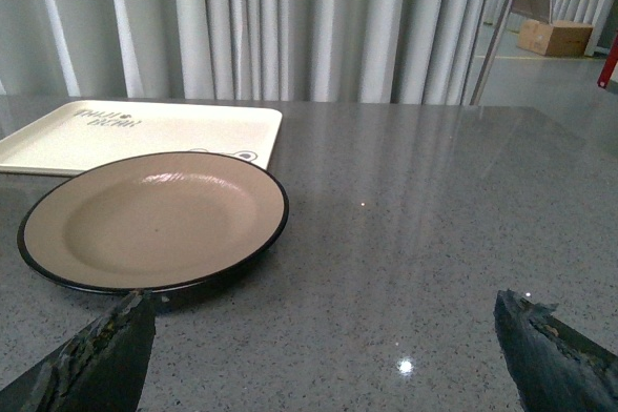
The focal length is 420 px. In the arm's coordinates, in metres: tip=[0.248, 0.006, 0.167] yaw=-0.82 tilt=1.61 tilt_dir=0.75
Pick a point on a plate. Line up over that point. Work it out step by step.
Plate: pixel (159, 223)
Spot straight below the gripper: below the picture
Error right in the picture: about -0.129 m
Error up in the picture: about 0.268 m
Picture right, in the arm's axes = (cos(yaw), sin(yaw)) = (cos(-0.82), sin(-0.82)) = (0.682, -0.731)
Picture up, in the arm's axes = (-sin(yaw), cos(yaw)) = (0.731, 0.682)
Move = error right * picture right + error up * picture up = -0.129 * (0.682, -0.731) + 0.268 * (0.731, 0.682) = (0.108, 0.277) m
New position = tip + move = (0.248, 0.006) + (0.108, 0.277) = (0.356, 0.283) m
Distance to move = sqrt(0.108^2 + 0.277^2) = 0.297 m
Already lined up (within 0.02 m)? 0.297 >= 0.02, so no
